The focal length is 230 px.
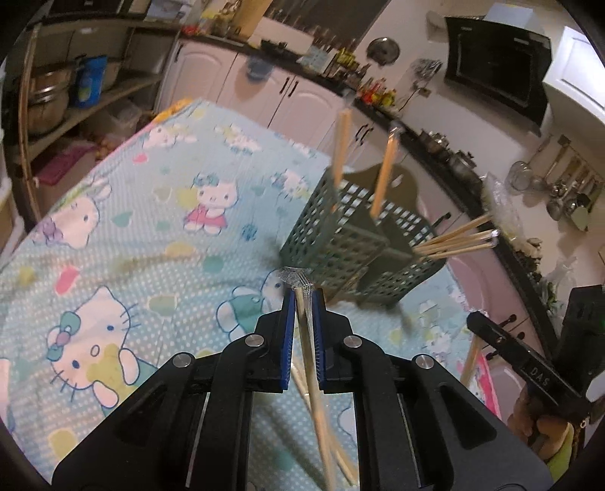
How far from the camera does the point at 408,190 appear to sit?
0.26m

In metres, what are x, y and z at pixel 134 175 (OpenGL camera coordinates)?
(-0.219, 0.086, -0.240)

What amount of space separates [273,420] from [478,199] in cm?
80.3

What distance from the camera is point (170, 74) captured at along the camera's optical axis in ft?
3.35

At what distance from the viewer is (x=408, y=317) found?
315 millimetres

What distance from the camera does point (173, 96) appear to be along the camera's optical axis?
114.2 cm

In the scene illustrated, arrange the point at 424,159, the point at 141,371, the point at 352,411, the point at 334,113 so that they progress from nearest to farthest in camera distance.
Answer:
the point at 141,371, the point at 352,411, the point at 424,159, the point at 334,113

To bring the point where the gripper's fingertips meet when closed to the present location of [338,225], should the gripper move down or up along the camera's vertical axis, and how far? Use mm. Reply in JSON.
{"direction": "up", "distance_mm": 47}

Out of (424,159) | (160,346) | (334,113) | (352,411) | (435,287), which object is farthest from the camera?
(334,113)

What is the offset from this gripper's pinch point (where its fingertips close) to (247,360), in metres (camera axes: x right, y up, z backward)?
(-0.018, -0.005, 0.062)

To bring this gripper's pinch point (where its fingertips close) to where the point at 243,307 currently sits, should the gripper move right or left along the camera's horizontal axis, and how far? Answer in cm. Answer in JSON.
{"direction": "left", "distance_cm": 5.5}

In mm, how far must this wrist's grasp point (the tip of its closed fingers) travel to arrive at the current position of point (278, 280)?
125

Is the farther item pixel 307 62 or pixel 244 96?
pixel 307 62

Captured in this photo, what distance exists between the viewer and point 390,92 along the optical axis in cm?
159.6

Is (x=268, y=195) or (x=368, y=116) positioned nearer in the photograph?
(x=268, y=195)

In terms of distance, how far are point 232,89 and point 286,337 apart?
5.157ft

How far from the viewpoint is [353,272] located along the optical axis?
240 millimetres

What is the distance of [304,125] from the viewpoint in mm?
1490

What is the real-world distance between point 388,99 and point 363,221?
188.3cm

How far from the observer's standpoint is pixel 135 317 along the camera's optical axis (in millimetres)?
146

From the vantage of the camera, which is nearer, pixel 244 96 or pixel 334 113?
pixel 244 96

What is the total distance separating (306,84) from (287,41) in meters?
0.63

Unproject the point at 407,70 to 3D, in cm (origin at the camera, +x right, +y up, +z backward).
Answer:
(98.2, 159.6, -158.2)

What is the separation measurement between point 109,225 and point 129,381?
156mm

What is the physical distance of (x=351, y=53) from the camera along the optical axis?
4.932ft

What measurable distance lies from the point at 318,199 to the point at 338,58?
1.98 metres

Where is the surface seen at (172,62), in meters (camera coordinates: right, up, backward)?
(-0.805, 1.116, -0.960)
